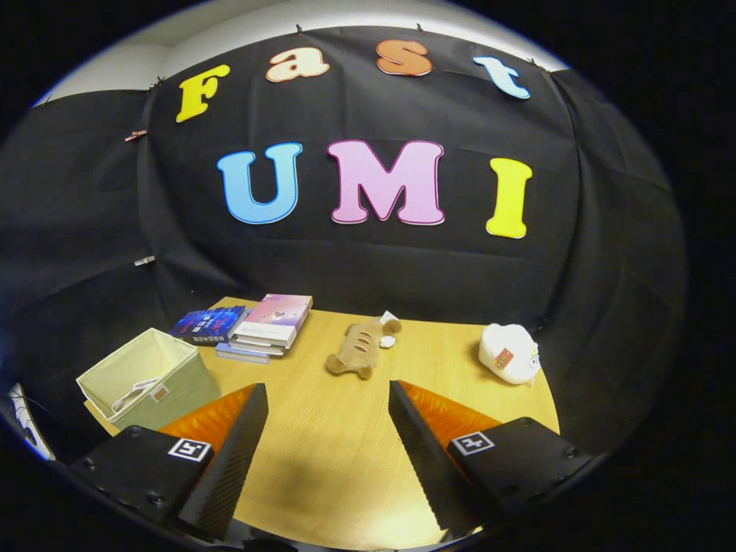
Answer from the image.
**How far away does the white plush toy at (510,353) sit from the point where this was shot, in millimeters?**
462 mm

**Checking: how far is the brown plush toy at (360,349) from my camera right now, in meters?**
0.587 m

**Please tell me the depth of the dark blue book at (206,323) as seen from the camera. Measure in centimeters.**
64.7 cm

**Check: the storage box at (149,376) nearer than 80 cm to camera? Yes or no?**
yes

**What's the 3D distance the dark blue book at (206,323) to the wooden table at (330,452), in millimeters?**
566 mm

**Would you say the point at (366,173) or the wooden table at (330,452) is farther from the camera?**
the point at (366,173)

